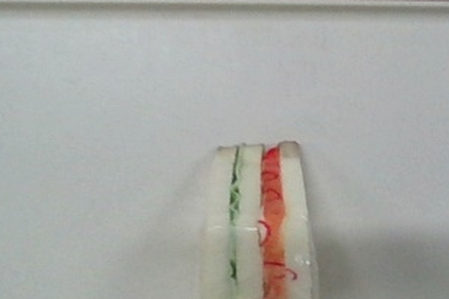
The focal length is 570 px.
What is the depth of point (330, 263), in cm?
33.0
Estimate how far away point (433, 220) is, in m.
0.335
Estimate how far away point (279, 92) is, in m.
0.319
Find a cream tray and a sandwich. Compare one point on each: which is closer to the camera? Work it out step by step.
Cream tray: pixel (31, 142), depth ≈ 30.7 cm
Sandwich: pixel (258, 283), depth ≈ 26.2 cm
Comparison: 26.2 < 30.7
Answer: sandwich
